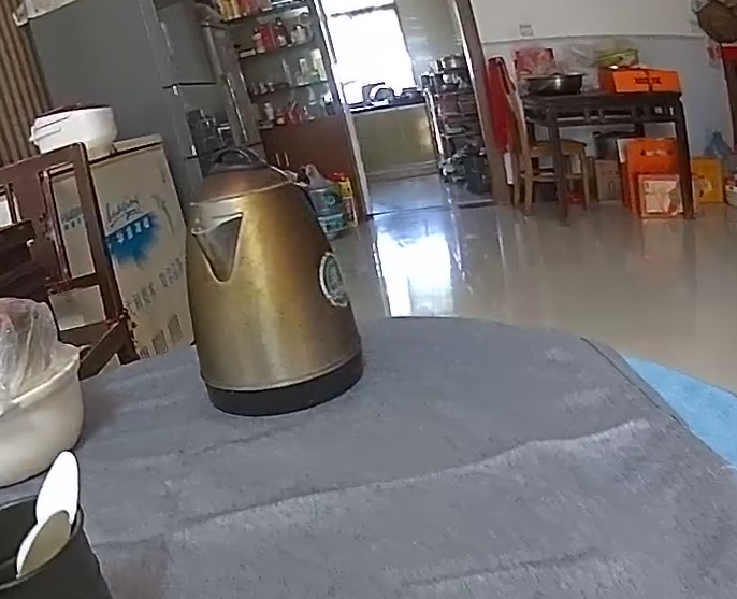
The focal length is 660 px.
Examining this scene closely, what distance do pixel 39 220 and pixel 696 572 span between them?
1.71 m

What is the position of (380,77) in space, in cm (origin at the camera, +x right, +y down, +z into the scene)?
(16.2, -167.0, 481.8)

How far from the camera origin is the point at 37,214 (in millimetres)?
1613

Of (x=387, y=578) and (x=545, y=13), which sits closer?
(x=387, y=578)

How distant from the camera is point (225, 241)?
55.5 cm

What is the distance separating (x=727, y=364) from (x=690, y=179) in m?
2.25

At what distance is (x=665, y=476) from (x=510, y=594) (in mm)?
150

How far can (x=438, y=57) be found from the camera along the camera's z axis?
4.70 metres

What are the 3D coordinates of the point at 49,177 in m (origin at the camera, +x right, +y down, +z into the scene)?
(-0.824, -0.359, 1.617)

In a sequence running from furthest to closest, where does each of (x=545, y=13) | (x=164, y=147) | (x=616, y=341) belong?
(x=545, y=13) → (x=164, y=147) → (x=616, y=341)

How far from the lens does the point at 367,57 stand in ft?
15.61

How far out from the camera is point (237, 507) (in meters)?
0.45

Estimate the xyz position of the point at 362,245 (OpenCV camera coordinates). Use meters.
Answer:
(-0.028, -0.319, 3.957)

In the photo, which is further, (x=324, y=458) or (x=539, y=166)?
(x=539, y=166)

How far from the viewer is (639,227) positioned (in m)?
3.65

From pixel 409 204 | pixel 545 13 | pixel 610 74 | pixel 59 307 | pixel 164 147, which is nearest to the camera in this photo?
pixel 59 307

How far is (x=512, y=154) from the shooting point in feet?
14.40

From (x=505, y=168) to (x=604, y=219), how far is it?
2.845 ft

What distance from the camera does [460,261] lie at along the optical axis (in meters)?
3.33

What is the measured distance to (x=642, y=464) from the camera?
16.72 inches

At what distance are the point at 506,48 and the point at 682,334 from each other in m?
2.85

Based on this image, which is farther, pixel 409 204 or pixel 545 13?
pixel 409 204

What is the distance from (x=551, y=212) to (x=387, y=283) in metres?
1.55
